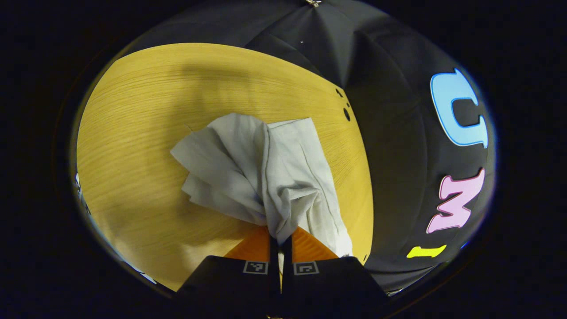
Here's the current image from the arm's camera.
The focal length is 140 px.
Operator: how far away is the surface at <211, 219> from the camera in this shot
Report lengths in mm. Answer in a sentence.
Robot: I'd say 105 millimeters.
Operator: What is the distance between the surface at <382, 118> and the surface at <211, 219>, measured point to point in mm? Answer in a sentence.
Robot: I'd say 540 millimeters.
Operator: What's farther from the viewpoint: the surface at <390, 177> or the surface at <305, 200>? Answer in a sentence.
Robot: The surface at <390, 177> is farther.
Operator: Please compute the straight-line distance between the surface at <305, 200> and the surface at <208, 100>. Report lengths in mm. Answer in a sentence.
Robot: They're about 164 millimeters apart.
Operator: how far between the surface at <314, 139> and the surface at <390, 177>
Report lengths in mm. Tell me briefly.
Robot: 430 millimeters
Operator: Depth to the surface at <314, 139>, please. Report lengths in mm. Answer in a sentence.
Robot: It's about 219 millimeters away.
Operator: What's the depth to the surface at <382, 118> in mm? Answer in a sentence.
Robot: That's 378 millimeters.
